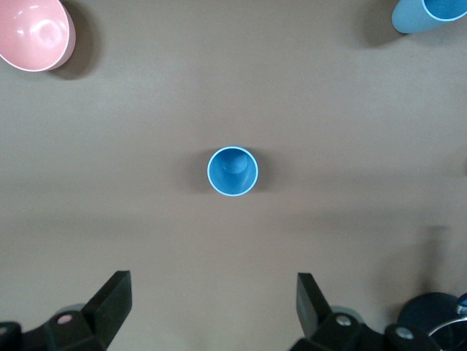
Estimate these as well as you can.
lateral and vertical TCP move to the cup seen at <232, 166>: Right: 0.3 inches and up: 1.4 inches
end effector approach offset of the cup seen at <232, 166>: 15.0 inches
